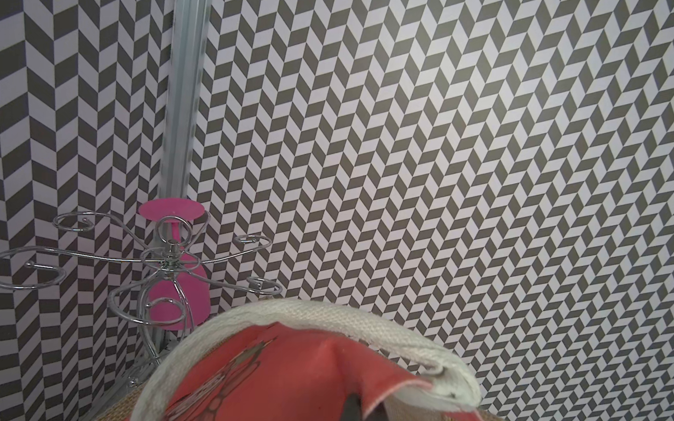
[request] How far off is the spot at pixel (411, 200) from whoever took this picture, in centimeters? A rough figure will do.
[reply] 50
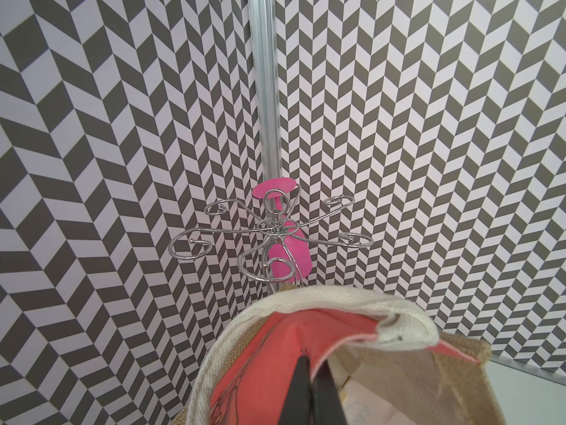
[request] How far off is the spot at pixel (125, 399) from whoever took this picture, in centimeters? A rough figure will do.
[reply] 31
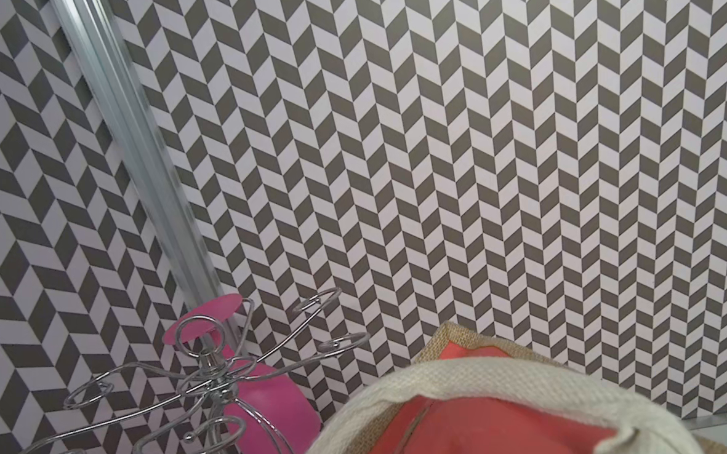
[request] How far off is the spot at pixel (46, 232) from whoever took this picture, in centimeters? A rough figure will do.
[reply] 40
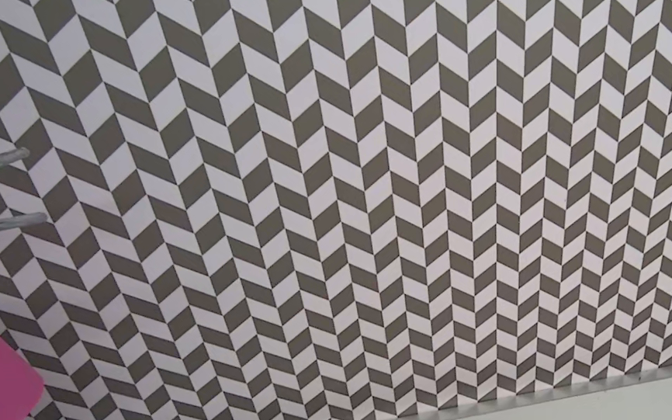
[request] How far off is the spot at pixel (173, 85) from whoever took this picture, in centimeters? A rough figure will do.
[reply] 46
